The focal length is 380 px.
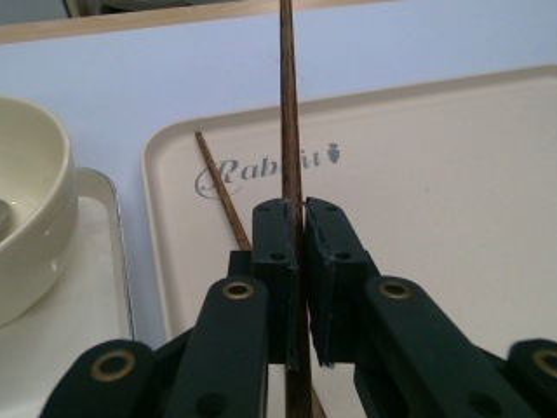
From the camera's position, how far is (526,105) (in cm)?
31.5

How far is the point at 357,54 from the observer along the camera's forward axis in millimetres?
356

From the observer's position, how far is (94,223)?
20.6 cm

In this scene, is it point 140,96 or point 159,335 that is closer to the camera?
point 159,335

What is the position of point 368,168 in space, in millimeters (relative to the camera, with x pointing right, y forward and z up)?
(59, 254, 27)

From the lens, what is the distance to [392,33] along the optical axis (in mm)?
389

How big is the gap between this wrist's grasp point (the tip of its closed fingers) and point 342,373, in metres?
0.086

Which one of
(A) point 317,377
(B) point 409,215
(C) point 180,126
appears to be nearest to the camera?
(A) point 317,377

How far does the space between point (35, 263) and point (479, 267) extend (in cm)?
21.2

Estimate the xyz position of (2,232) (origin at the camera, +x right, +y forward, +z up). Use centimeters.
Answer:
(-14.0, 18.2, -1.2)

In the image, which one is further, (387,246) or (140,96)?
(140,96)

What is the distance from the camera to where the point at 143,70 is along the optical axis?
320mm

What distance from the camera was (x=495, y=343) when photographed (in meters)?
0.181

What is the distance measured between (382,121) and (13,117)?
0.774 ft

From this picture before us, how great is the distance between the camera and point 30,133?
175 mm

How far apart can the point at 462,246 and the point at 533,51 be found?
28.2 centimetres

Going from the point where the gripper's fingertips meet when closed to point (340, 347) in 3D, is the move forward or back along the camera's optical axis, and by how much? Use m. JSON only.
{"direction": "back", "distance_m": 0.037}

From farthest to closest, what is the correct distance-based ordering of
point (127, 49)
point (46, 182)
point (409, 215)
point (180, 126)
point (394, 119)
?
point (127, 49) > point (394, 119) > point (180, 126) > point (409, 215) > point (46, 182)

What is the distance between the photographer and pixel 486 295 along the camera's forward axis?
7.76 inches

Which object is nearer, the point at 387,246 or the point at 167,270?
the point at 167,270

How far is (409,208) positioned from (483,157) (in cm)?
8.0

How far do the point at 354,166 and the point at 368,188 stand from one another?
0.021 metres

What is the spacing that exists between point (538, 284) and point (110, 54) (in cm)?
36.4

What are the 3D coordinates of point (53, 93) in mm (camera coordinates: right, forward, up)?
(-181, 291, 93)

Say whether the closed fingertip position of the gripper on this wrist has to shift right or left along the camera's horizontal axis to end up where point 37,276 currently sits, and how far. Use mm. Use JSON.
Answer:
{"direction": "left", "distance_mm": 100}

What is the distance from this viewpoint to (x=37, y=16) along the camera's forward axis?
1.153m

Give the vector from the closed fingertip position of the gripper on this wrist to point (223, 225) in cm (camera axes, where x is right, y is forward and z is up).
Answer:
(-3.4, 10.0, -0.2)
